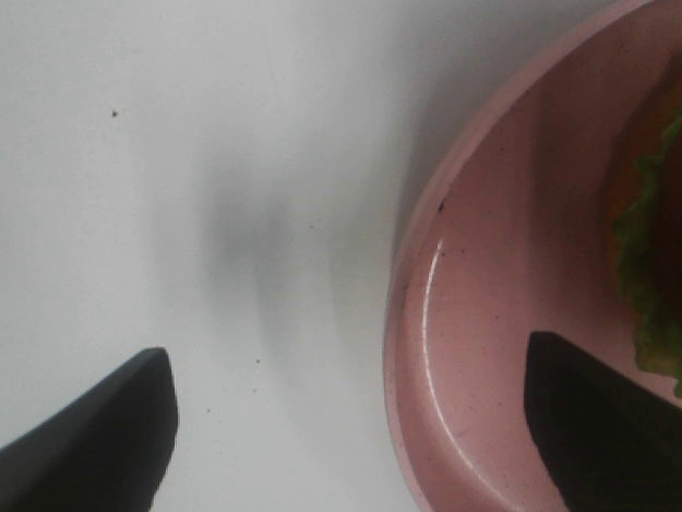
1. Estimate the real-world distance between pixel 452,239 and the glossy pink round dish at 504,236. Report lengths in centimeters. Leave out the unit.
1.6
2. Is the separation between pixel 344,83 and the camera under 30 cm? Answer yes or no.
yes
